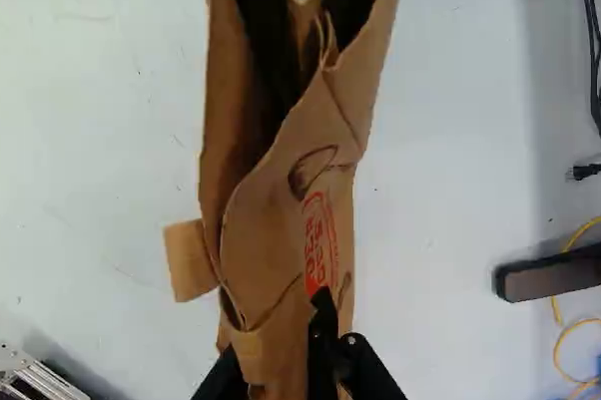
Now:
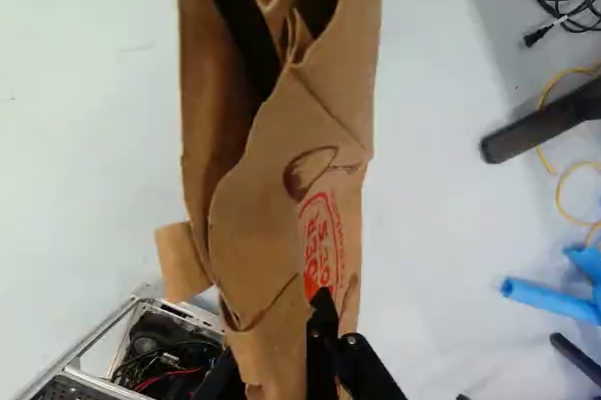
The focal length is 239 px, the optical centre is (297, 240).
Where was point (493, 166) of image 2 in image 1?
[502, 301]
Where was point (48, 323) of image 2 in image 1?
out of view
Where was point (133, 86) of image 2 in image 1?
[64, 63]
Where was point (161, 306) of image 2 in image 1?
[13, 383]
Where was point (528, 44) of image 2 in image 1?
[577, 176]
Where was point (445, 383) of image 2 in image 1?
out of view
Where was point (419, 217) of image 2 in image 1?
[404, 337]
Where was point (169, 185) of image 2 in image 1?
[78, 210]
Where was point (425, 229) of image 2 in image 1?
[407, 353]
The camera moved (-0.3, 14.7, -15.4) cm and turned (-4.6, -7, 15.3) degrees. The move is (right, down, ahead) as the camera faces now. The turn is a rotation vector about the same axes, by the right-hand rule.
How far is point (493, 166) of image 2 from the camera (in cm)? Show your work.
In image 1: (502, 301)
Lens distortion: small
With the camera's turn undone = (502, 301) rotated by (4.6, 7, -15.3) degrees = (564, 221)
Shift in x = 564 - 493 = 71 px
Pixels from centre = 564 - 297 = 267 px
Depth = (focal length * move right - pixels from centre * move ahead) / shift = (239 * (-0.3) - 267 * (-15.4)) / 71 = (-71.7 - (-4111.8)) / 71 = 4040.1 / 71 = 56.9 cm
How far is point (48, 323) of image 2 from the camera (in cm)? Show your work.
In image 1: out of view, so can't triangulate
Depth by eye: about 70.3 cm
